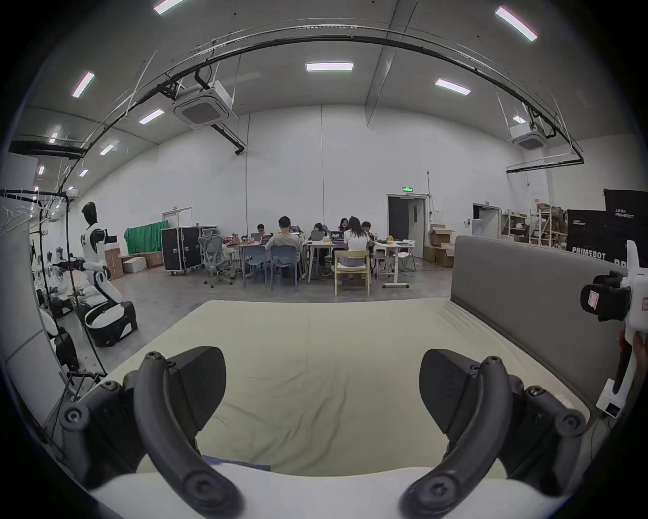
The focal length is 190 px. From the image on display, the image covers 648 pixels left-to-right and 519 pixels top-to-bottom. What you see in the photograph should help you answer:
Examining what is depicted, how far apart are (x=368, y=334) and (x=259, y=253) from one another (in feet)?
9.155

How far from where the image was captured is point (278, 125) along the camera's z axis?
545.5 centimetres

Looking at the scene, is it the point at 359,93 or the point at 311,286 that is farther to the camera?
the point at 359,93

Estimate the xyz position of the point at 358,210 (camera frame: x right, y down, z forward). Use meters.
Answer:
(1.096, -1.596, 5.957)

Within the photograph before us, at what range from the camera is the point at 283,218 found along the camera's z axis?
3057mm

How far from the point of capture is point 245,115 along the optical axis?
5359 mm

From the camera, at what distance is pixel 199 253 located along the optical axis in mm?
5038

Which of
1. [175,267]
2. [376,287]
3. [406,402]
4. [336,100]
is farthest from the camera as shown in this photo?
[336,100]

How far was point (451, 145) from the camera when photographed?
5.418m

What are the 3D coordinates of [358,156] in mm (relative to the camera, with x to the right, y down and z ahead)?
(1120, -3398, 5643)

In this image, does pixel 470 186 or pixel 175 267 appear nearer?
pixel 175 267

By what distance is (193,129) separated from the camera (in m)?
5.370

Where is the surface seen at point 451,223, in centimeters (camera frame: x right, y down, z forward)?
(469.5, -137.7, 600.6)

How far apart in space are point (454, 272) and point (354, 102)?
22.344ft

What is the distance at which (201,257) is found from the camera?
5064mm

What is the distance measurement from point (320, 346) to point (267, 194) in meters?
5.936

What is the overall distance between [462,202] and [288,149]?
21.672ft

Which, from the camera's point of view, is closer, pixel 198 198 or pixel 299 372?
pixel 299 372

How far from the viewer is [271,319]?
1.150 meters

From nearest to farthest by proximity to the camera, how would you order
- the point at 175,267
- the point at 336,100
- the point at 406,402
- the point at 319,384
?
1. the point at 406,402
2. the point at 319,384
3. the point at 175,267
4. the point at 336,100

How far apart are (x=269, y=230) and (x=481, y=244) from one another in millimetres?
5903

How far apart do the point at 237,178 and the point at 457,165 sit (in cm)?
809.7

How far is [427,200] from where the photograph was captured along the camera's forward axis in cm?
586.8
